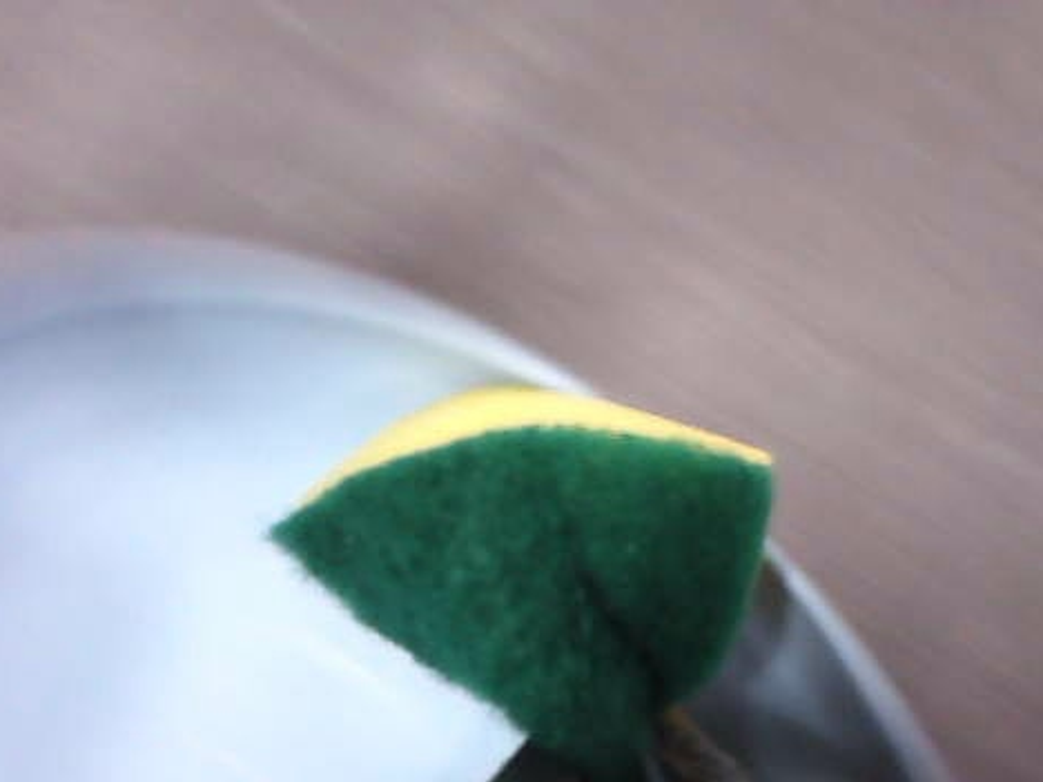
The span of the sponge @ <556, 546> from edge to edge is 44 mm.
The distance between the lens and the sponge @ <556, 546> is 102 mm.
